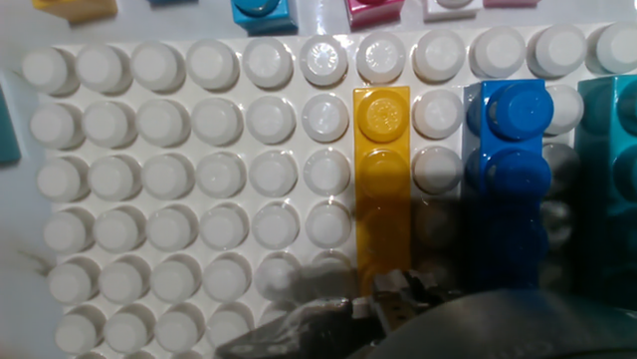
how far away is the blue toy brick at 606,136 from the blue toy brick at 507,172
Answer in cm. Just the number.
6.1
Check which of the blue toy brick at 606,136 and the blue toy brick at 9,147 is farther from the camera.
blue toy brick at 9,147
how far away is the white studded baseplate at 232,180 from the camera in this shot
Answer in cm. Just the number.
26.2
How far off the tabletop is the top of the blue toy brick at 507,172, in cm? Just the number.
4.7
